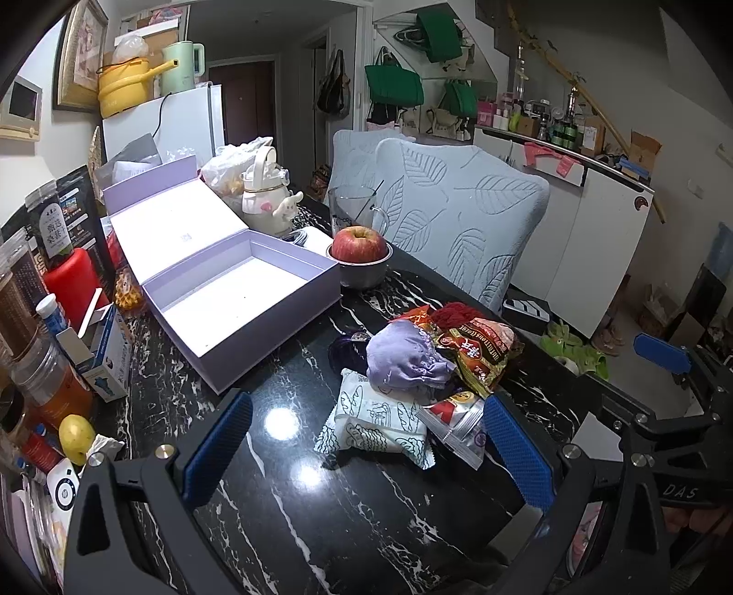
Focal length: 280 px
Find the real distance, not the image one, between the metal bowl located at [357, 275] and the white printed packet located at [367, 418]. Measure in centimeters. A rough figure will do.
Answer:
22 centimeters.
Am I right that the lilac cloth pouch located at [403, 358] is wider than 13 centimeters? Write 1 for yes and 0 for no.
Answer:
0
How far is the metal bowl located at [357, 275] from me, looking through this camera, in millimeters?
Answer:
390 millimeters.
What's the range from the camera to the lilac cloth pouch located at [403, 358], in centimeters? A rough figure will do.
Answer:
22 centimeters.
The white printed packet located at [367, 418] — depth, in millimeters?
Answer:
213 millimeters.
